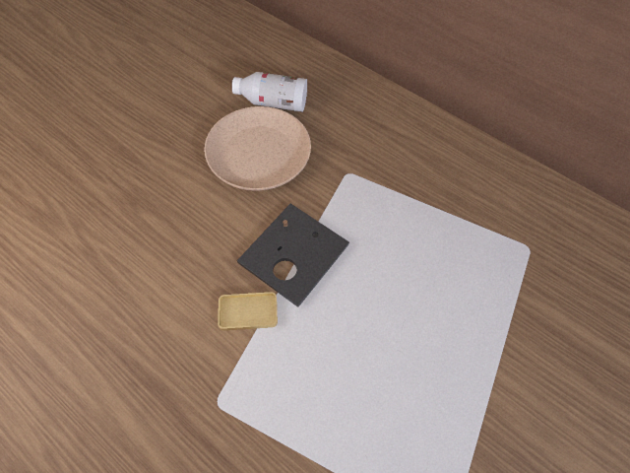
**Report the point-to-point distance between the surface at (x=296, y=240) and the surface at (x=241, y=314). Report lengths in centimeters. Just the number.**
14.3

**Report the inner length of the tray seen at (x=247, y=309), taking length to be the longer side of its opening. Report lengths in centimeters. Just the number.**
8.0

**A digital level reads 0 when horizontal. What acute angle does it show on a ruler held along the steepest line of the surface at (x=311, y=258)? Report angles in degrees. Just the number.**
0

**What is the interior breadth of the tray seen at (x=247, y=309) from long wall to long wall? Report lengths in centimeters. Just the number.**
4.6

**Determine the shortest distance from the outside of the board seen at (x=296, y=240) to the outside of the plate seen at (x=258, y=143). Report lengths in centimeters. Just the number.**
3.4

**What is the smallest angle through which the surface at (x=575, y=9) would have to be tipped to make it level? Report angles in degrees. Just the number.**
90

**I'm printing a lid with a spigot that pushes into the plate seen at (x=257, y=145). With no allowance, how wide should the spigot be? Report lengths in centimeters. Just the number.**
18.1

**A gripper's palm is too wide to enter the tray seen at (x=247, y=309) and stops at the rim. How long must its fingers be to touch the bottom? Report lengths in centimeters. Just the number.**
0.8

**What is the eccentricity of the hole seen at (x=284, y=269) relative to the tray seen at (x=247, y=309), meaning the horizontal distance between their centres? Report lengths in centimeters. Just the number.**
8.3

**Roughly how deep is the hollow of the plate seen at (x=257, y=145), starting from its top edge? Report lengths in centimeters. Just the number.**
1.9

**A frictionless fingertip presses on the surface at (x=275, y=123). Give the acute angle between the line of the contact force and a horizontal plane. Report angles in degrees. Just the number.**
70

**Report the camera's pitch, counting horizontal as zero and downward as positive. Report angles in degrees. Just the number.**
62

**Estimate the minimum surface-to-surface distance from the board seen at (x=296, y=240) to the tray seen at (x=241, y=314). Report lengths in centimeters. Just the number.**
0.6

